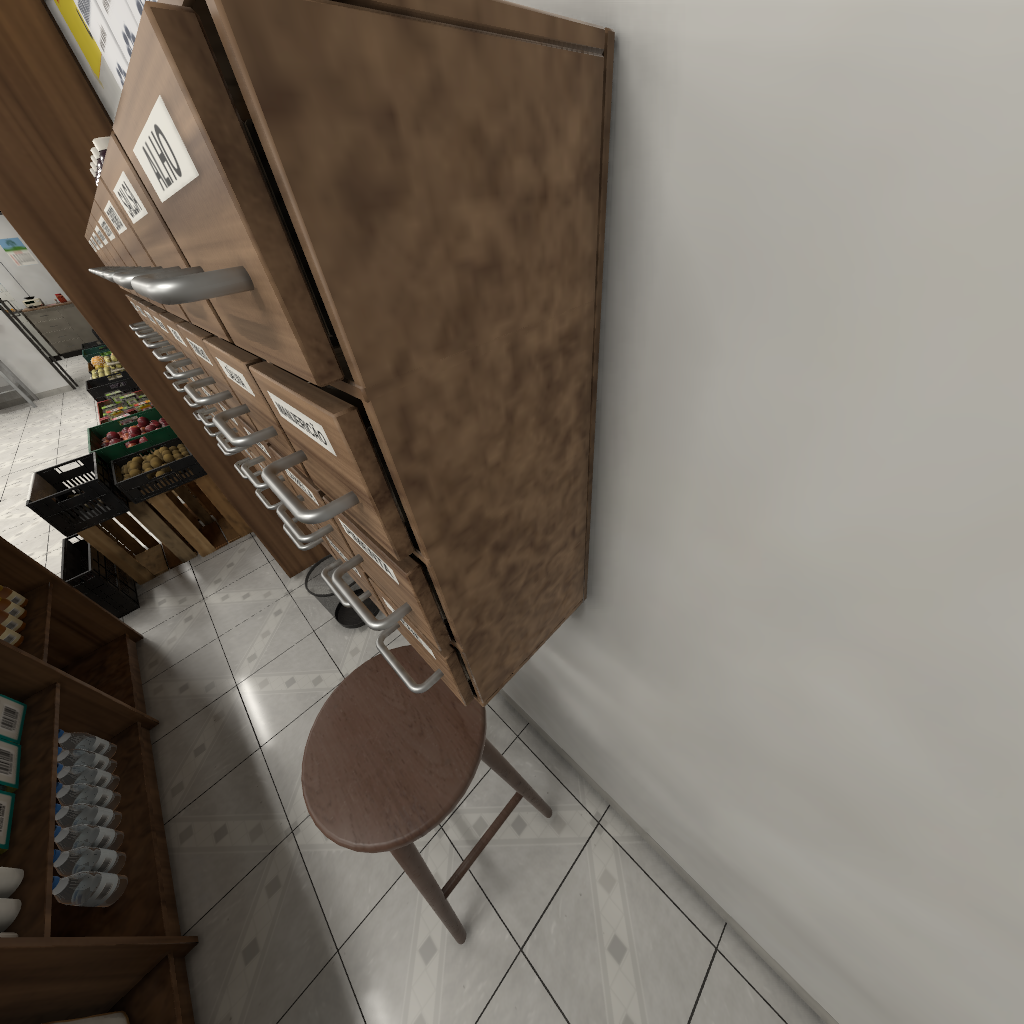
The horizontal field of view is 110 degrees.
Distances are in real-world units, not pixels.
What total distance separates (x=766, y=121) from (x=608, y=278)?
115mm

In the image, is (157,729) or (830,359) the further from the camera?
(157,729)

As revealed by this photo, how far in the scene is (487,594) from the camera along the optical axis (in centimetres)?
35.4

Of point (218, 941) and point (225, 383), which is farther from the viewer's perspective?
point (218, 941)

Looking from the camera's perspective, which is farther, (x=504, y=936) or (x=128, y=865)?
(x=128, y=865)

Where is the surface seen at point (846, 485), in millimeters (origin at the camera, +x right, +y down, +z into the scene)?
(230, -18, 247)

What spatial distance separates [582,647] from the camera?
0.669 metres

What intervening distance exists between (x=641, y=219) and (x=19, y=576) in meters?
2.359

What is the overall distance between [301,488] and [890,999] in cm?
116.0

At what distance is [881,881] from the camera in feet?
1.405

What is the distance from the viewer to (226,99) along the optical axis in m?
0.127

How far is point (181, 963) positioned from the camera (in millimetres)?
940

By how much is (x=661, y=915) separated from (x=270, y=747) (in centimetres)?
135.6

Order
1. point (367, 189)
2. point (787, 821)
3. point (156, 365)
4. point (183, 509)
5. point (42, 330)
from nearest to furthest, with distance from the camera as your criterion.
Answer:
point (367, 189) → point (787, 821) → point (156, 365) → point (183, 509) → point (42, 330)

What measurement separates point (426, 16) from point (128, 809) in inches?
77.25

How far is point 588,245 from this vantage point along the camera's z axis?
262mm

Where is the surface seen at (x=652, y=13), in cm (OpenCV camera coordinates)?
(7.7, -27.3, 19.7)

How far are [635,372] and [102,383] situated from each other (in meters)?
4.930

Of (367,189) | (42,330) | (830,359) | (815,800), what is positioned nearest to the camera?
(367,189)

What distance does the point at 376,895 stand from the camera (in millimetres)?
1009

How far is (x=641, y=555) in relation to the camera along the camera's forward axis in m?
0.427

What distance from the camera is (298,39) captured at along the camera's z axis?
125 mm

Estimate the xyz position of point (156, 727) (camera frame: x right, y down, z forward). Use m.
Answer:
(-1.419, 0.860, 1.432)
